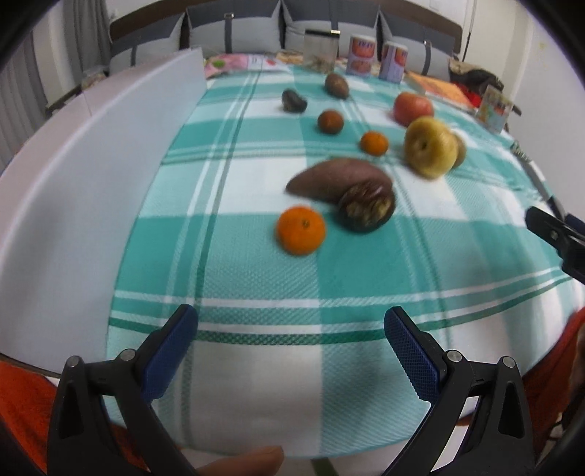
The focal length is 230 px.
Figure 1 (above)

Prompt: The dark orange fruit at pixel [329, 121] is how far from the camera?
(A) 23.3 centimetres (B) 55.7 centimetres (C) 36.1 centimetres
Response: (A) 23.3 centimetres

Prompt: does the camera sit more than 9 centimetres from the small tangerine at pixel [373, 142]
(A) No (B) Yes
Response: (B) Yes

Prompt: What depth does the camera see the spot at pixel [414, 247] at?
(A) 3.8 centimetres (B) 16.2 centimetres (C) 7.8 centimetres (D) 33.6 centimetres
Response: (B) 16.2 centimetres

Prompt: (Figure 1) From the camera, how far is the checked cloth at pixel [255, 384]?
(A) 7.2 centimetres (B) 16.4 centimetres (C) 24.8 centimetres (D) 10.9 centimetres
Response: (D) 10.9 centimetres

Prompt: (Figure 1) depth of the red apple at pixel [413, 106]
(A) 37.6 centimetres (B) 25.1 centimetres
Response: (B) 25.1 centimetres

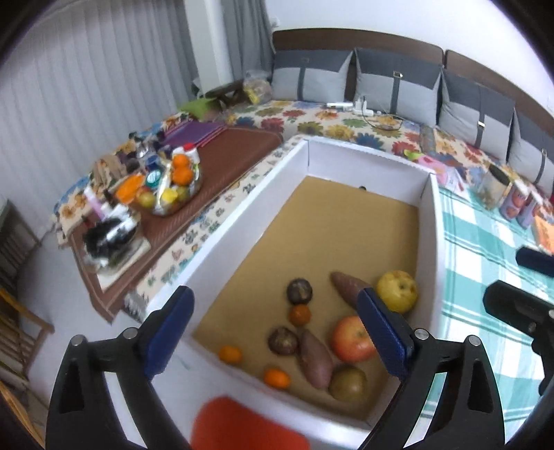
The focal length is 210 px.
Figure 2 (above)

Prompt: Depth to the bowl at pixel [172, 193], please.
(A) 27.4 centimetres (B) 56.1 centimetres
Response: (B) 56.1 centimetres

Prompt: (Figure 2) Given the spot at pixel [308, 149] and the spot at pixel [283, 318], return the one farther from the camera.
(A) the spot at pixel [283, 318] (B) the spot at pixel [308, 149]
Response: (B) the spot at pixel [308, 149]

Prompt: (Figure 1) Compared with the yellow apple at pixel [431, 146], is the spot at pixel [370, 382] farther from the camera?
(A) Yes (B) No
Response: (B) No

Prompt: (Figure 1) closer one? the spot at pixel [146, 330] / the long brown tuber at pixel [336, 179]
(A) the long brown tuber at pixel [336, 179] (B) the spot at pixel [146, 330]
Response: (B) the spot at pixel [146, 330]

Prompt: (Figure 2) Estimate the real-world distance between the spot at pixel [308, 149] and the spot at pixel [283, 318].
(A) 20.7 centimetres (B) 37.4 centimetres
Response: (B) 37.4 centimetres

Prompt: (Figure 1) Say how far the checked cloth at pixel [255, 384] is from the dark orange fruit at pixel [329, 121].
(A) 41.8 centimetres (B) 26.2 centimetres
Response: (B) 26.2 centimetres

